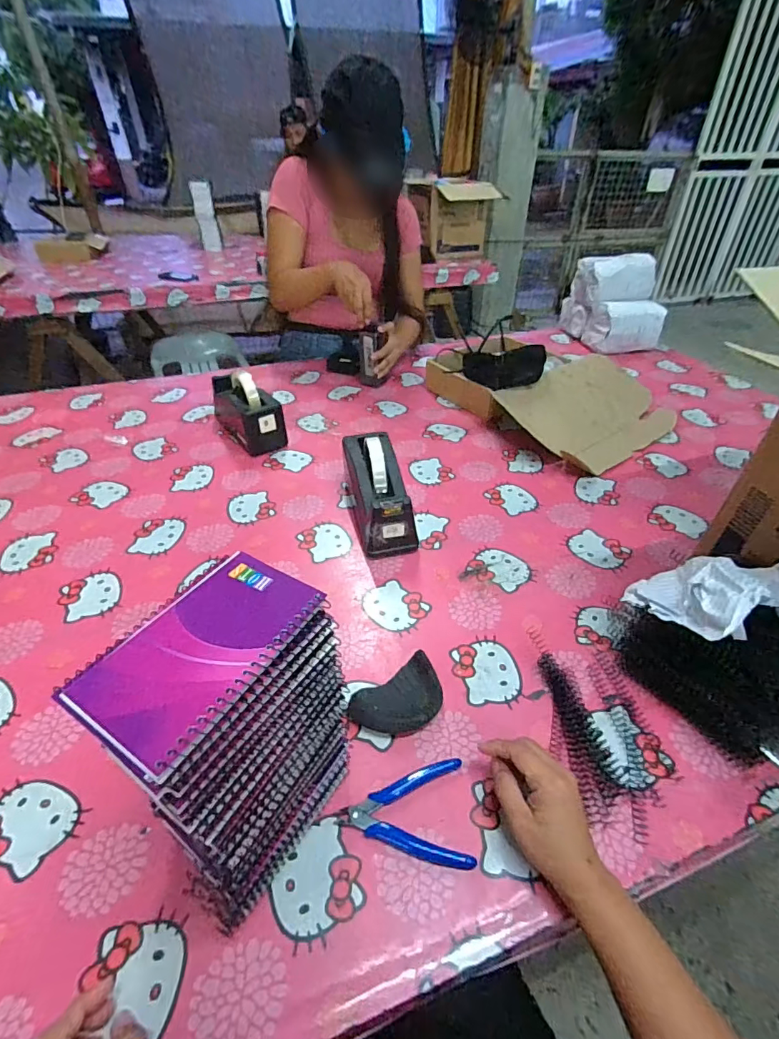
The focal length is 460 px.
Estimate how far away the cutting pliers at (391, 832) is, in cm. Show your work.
Opposite edges: (336, 816), (477, 866)
Real size across the line of sight ≈ 14.0 cm
Size in pixels = √((477 - 336)² + (866 - 816)²) = 150 px
Distance from the camera = focal length × real size / size in pixels = 460 × 14.0 / 150 = 42.9 cm
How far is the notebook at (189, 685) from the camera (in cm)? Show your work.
Opposite edges: (281, 570), (107, 747)
Real size across the line of sight ≈ 15.1 cm
Size in pixels = √((281 - 107)² + (747 - 570)²) = 248 px
Distance from the camera = focal length × real size / size in pixels = 460 × 15.1 / 248 = 28.0 cm
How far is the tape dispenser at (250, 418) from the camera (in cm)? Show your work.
Opposite edges: (213, 377), (285, 447)
Real size across the line of sight ≈ 19.8 cm
Size in pixels = √((285 - 213)² + (447 - 377)²) = 100 px
Distance from the camera = focal length × real size / size in pixels = 460 × 19.8 / 100 = 91.1 cm
